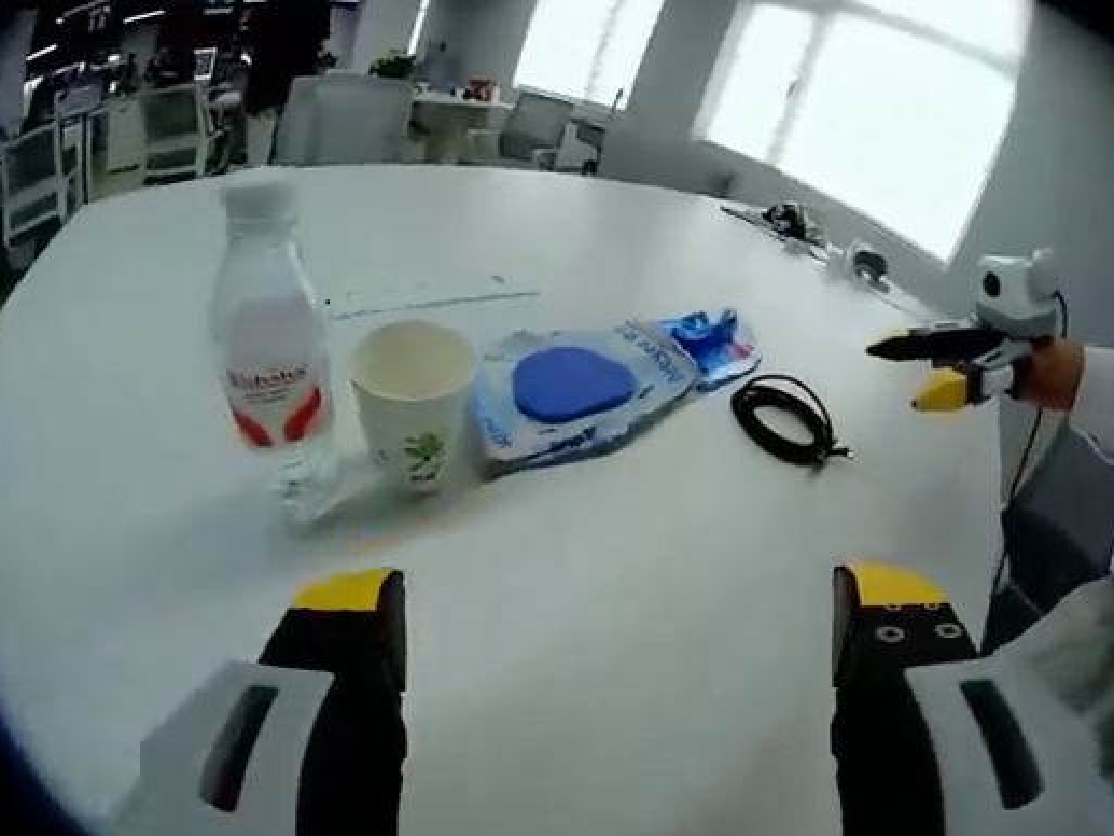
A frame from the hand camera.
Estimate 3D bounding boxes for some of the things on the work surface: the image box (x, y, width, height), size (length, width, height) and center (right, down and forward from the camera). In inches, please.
white paper cup: [351, 319, 125, 172], [2.5, 2.5, 3.1], [-3.3, 0.0, 9.9] in

